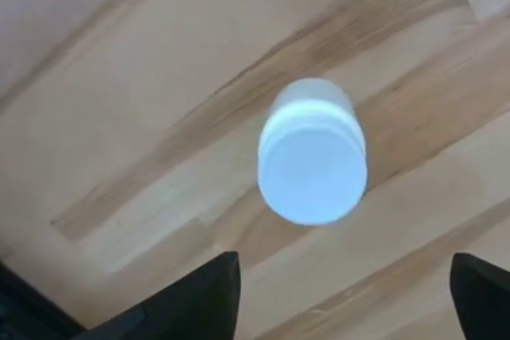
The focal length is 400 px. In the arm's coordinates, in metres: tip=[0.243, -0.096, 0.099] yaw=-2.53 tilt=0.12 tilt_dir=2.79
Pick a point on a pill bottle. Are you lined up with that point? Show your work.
Pill bottle: at (313, 170)
Spot straight below the gripper: (335, 220)
Gap right in the picture ≈ -0.008 m
Gap up in the picture ≈ 0.018 m
Picture right, in the arm's axes = (cos(yaw), sin(yaw)) = (cos(-2.53), sin(-2.53)) = (-0.819, -0.574)
Picture up, in the arm's axes = (-sin(yaw), cos(yaw)) = (0.574, -0.819)
Move = gap right × picture right + gap up × picture up = -0.008 × (-0.819, -0.574) + 0.018 × (0.574, -0.819) = (0.017, -0.010) m
New position = tip + move = (0.243, -0.096) + (0.017, -0.010) = (0.260, -0.106) m
Length of the move = √(0.017² + (-0.010)²) = 0.01972 m
Lined up (within 0.02 m)? 0.01972 < 0.02, so yes
